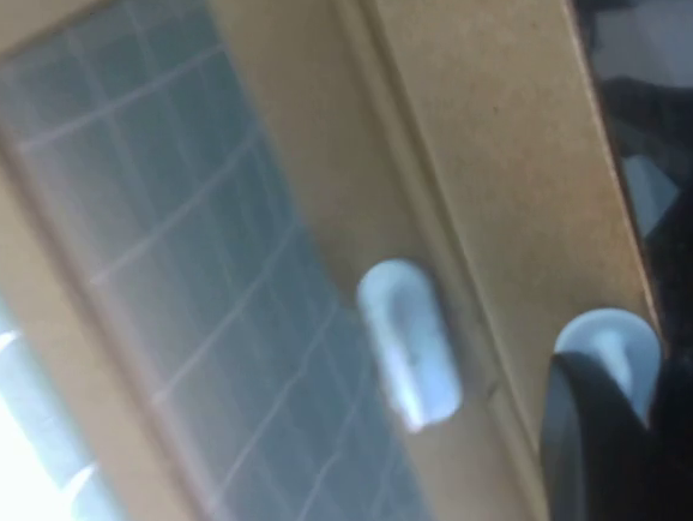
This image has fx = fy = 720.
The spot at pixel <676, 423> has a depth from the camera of 11 centimetres.
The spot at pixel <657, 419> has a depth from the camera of 11 centimetres.
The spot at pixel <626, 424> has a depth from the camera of 9 centimetres.
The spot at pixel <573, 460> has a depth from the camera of 8 centimetres.
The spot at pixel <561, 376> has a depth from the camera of 10 centimetres.
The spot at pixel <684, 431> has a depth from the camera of 11 centimetres.
